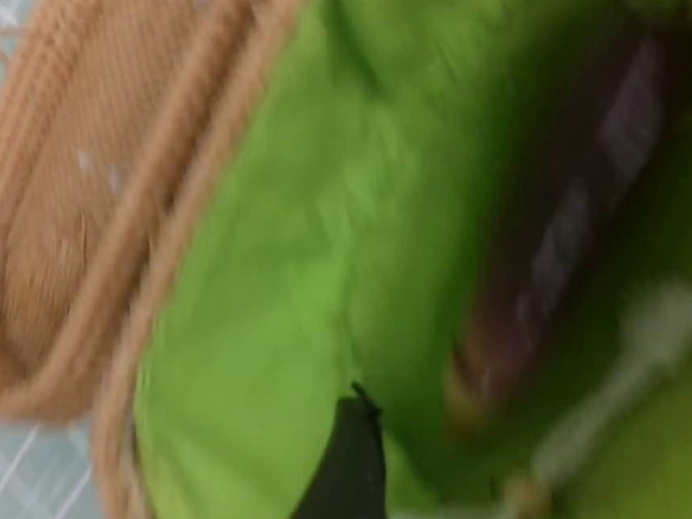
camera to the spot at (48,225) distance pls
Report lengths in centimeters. About 36.2 cm
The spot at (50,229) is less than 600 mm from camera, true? Yes
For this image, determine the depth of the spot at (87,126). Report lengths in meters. About 0.357 m
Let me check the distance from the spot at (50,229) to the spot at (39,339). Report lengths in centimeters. About 5.6 cm
